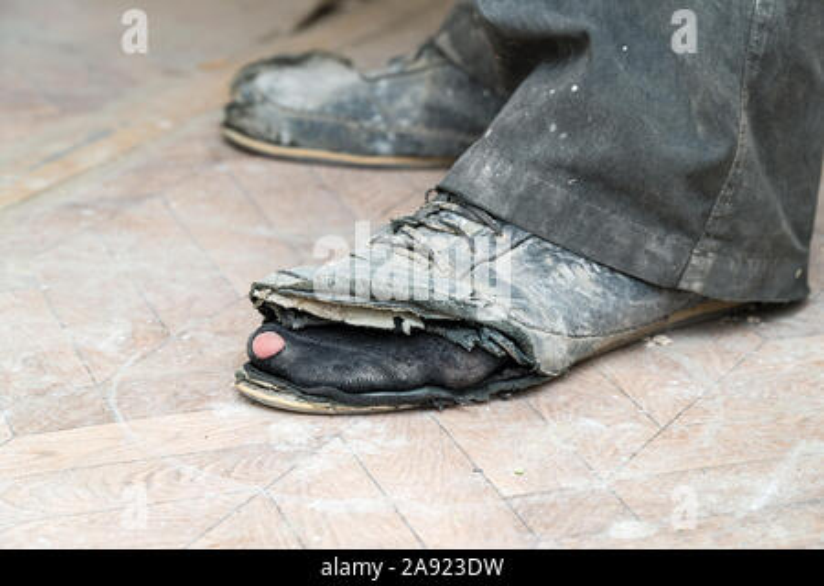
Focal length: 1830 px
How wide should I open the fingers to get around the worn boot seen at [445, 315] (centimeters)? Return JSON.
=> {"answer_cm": 10}
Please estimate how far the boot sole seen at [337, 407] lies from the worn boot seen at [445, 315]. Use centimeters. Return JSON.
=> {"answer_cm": 7}
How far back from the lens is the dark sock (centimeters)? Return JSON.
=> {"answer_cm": 91}
